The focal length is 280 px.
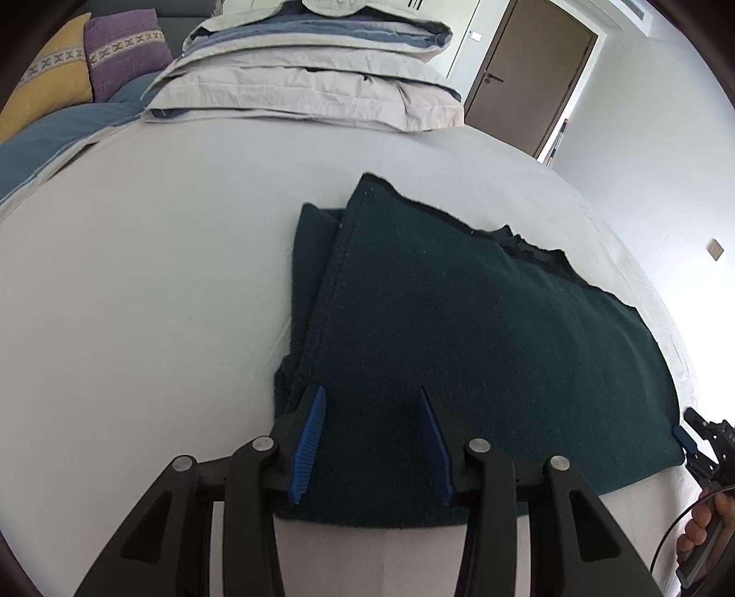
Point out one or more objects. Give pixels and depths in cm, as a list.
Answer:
- white bed sheet (138, 299): 14.6 cm

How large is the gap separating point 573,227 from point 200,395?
2.286ft

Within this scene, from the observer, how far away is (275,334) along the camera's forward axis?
0.162 m

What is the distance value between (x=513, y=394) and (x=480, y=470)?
3.88 inches

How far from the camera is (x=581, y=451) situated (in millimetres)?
132

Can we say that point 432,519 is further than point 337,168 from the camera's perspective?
No

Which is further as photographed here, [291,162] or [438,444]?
[291,162]

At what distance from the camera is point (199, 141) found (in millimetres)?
314

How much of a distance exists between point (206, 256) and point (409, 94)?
1.733 feet

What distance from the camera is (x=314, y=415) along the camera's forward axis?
0.325 feet

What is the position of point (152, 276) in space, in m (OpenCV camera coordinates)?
(-0.157, -0.030, 0.160)

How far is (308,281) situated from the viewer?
0.170 metres

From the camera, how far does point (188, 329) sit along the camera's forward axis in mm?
146

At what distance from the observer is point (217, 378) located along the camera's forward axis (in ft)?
0.445

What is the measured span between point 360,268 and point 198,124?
500 millimetres

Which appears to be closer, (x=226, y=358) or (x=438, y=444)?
(x=438, y=444)

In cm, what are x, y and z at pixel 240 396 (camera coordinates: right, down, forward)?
(-6.7, 4.1, 13.4)

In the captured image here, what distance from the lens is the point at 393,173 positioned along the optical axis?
0.351 meters
